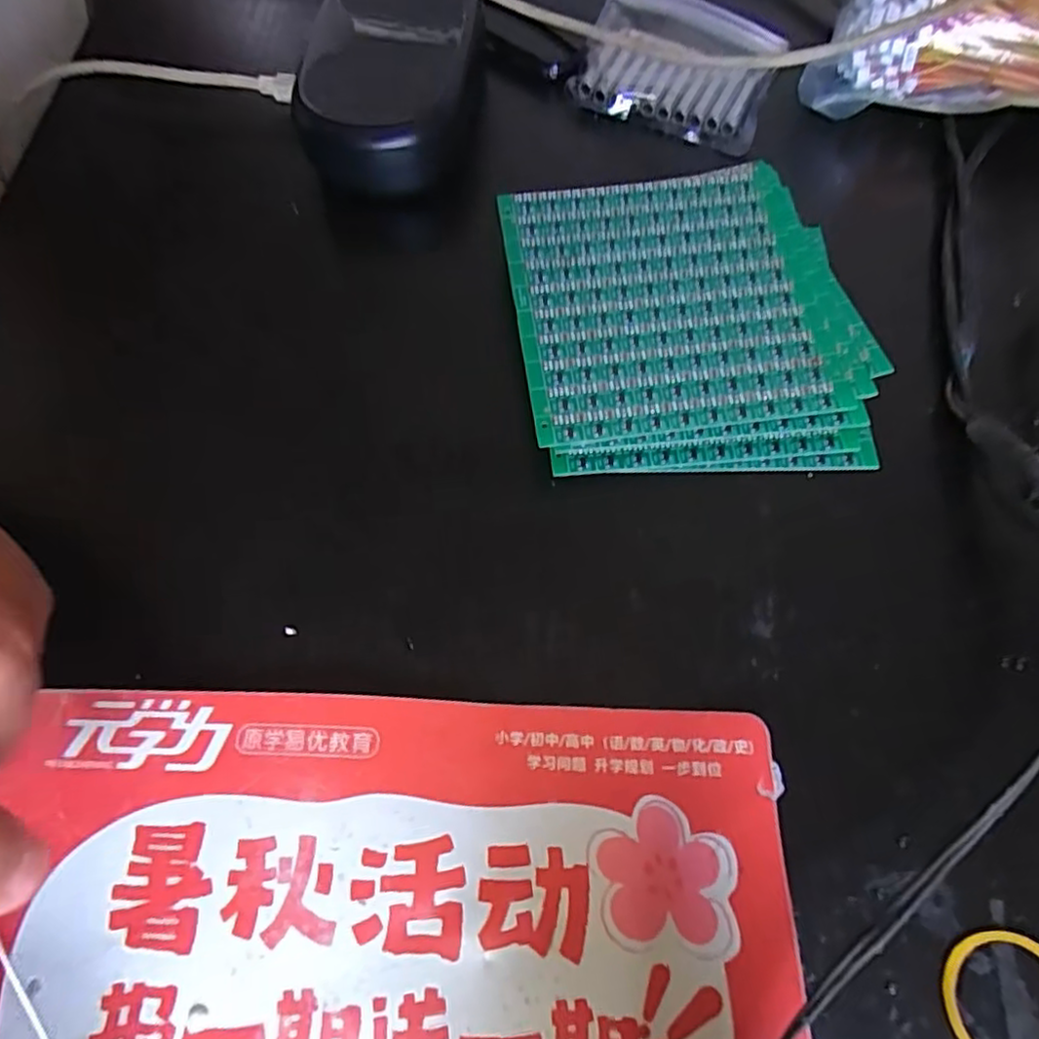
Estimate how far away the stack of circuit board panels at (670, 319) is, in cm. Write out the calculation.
Edge pixels: (522, 361), (889, 361)
Real span ≈ 11.8 cm
Span in the image = 889 − 522 = 367 px
Focal length ≈ 650 px
Depth = focal length × real span ÷ span in the image = 650 × 11.8 ÷ 367 = 20.9 cm
